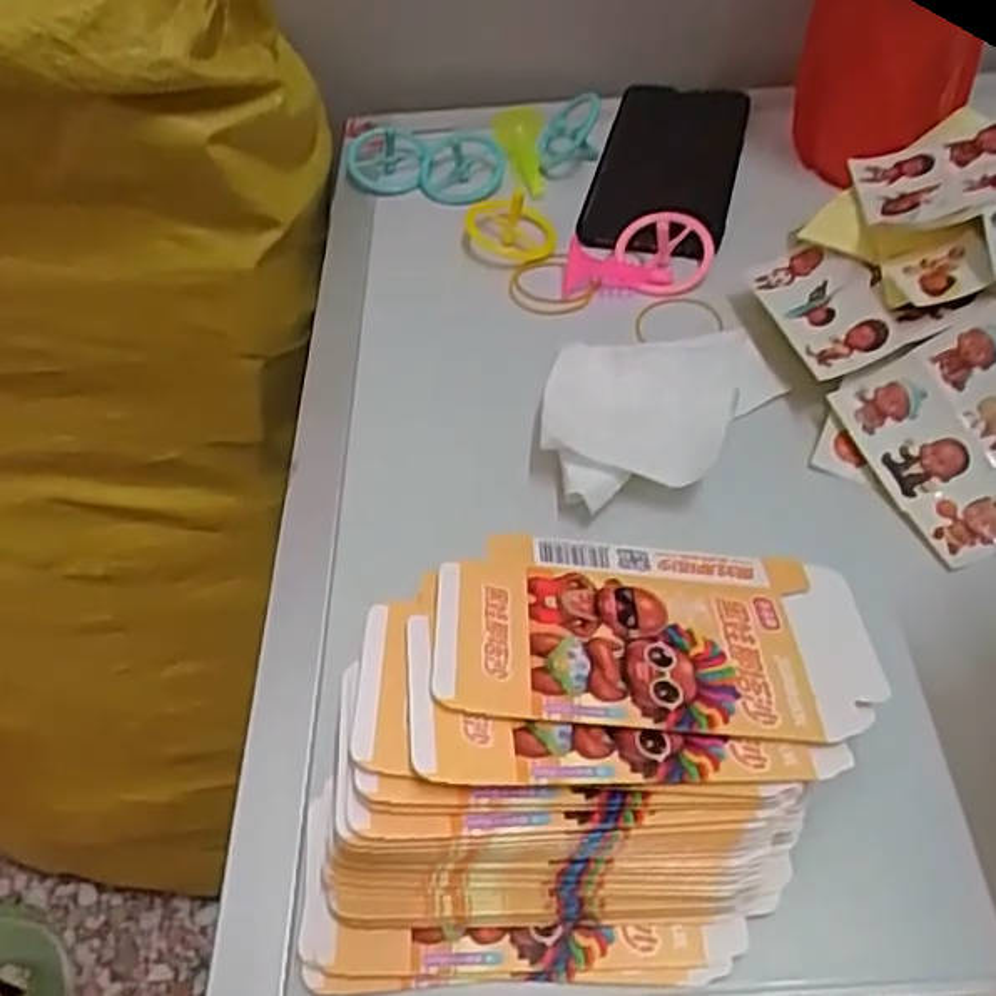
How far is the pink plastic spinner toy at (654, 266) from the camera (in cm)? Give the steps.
Endpoints: (567, 253), (716, 251)
Physical size ≈ 7.6 cm
Size in the image = √((716 − 567)² + (253 − 251)²) = 149 px
Focal length ≈ 980 px
Depth = focal length × physical size ÷ size in the image = 980 × 7.6 ÷ 149 = 50.0 cm
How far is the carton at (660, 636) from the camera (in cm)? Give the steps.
Endpoints: (436, 619), (878, 657)
Physical size ≈ 14.5 cm
Size in the image = √((878 − 436)² + (657 − 619)²) = 444 px
Depth = focal length × physical size ÷ size in the image = 980 × 14.5 ÷ 444 = 32.0 cm
